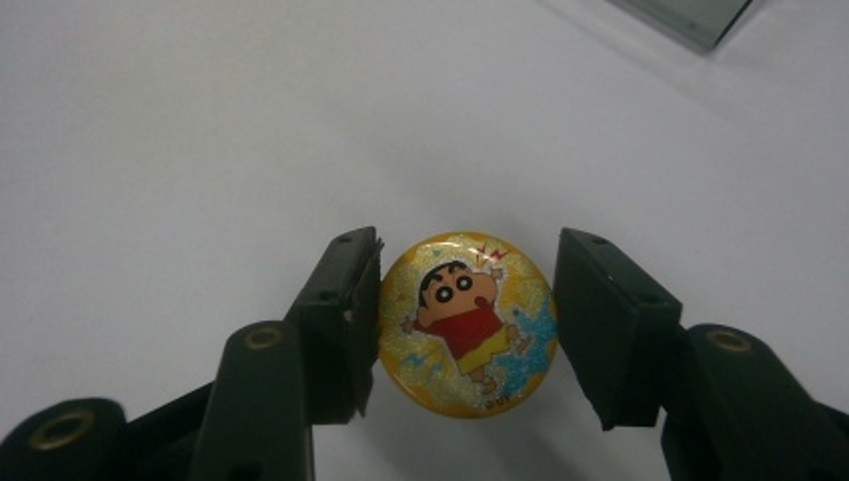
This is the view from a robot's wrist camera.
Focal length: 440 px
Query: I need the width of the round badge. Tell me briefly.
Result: Approximately 1.4 inches.
